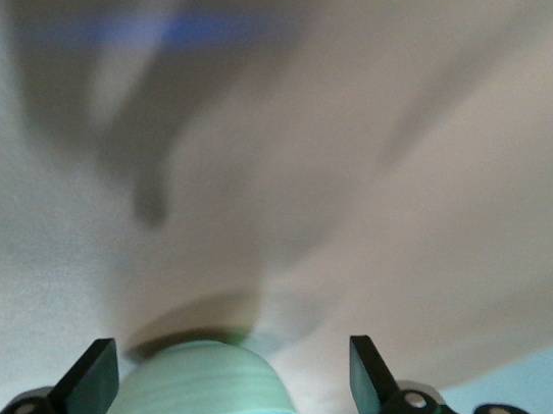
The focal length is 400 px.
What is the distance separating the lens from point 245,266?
0.209m

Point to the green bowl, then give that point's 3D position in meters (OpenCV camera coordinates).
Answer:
(200, 384), at (-0.046, 0.106, 0.236)

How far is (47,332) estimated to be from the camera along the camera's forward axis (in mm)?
213

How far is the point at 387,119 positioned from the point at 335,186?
37 millimetres

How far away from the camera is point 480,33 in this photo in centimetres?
12.8

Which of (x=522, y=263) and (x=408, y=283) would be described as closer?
(x=408, y=283)

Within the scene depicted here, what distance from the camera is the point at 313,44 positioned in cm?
11.6

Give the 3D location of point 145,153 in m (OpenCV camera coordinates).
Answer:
(-0.045, -0.018, 0.133)

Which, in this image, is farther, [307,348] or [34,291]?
[307,348]

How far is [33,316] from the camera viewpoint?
197 millimetres

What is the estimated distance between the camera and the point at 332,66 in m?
0.124

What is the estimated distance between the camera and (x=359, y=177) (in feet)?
0.567

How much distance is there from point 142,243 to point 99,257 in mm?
20

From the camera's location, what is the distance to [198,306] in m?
0.233

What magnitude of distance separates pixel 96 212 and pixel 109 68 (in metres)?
0.063

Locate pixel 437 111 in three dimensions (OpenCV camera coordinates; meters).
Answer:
(0.061, -0.037, 0.152)

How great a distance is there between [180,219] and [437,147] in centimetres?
11.3

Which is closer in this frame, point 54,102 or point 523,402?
point 54,102
